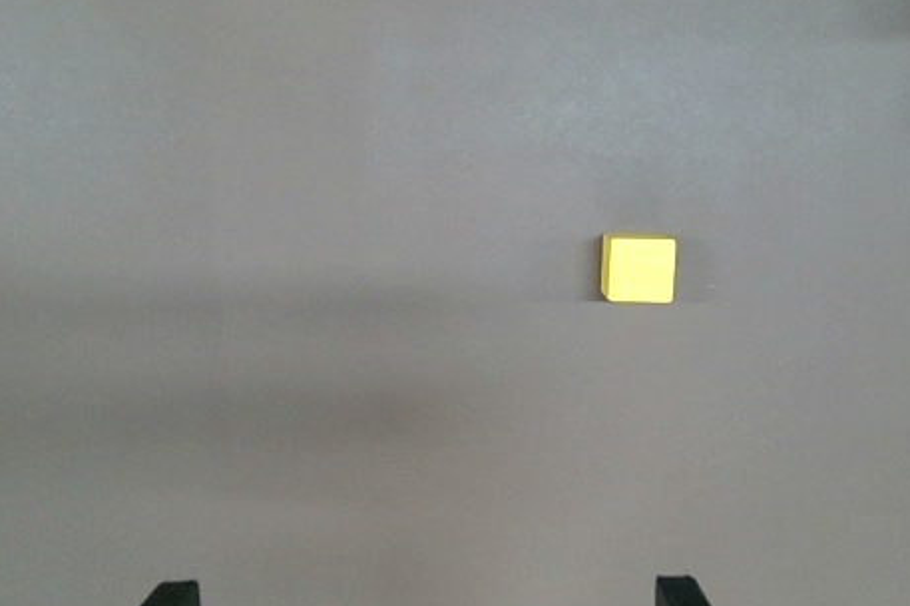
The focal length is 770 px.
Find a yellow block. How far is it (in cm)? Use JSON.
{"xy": [638, 264], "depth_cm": 59.3}
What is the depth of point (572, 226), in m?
0.634
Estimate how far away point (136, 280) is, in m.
0.654
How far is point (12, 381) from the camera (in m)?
0.673
